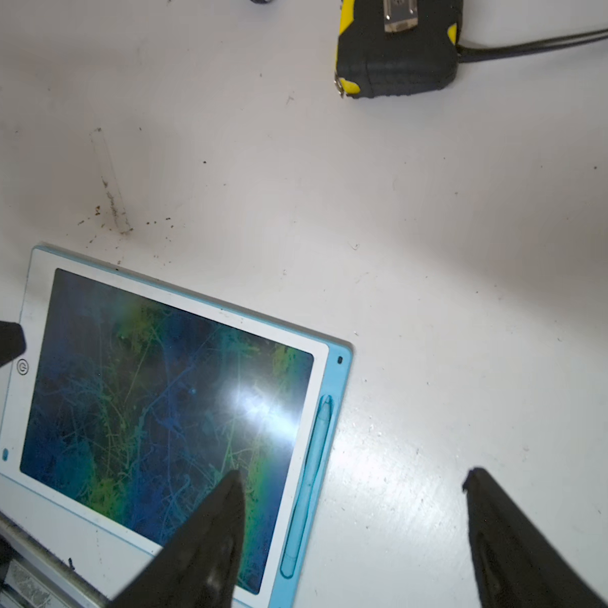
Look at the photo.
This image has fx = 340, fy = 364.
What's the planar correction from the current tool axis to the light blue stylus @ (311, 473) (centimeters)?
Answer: Left by 2.5 centimeters, then down by 11.5 centimeters.
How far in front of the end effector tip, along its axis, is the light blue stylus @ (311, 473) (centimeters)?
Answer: About 9.7 centimeters.
